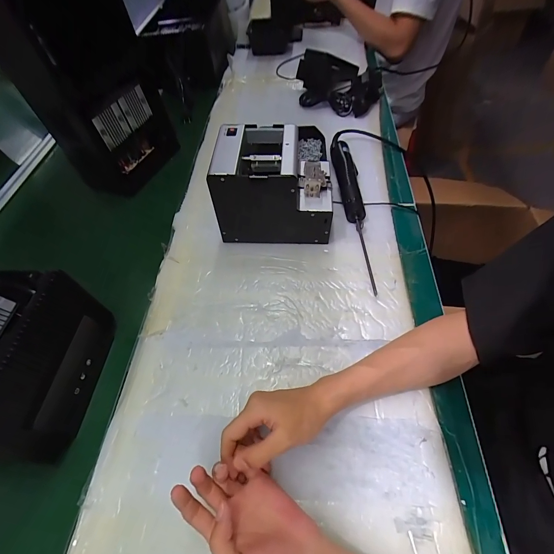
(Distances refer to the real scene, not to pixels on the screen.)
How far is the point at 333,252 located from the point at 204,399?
29.5 centimetres

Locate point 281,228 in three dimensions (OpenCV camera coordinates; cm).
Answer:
(0.7, -7.9, 49.9)

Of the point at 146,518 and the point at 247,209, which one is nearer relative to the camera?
the point at 146,518

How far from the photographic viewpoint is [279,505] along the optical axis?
0.300 m

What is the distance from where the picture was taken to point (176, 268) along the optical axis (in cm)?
50.9

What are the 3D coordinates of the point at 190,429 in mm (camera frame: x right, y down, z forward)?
(-103, 182, 371)

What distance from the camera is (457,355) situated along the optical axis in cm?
35.5

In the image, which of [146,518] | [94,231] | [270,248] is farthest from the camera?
[94,231]

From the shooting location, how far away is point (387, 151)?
65.7cm

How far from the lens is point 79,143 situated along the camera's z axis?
0.567m

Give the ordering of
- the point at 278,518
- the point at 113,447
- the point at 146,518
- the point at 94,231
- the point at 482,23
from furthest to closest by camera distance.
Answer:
the point at 482,23 → the point at 94,231 → the point at 113,447 → the point at 146,518 → the point at 278,518

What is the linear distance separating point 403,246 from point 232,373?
1.123ft

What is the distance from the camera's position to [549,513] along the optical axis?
318 millimetres

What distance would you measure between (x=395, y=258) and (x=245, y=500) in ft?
1.259

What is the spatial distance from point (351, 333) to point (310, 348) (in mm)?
62

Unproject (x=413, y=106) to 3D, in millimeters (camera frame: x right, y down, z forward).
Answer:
(518, -646, 1175)

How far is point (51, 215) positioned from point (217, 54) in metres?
0.609

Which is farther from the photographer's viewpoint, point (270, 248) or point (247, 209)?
point (270, 248)

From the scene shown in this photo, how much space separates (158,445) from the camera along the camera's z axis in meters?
0.361

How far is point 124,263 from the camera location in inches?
25.91

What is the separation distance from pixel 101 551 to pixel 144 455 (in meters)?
0.087

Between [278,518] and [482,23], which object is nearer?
[278,518]

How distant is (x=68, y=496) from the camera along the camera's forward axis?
41.9 centimetres
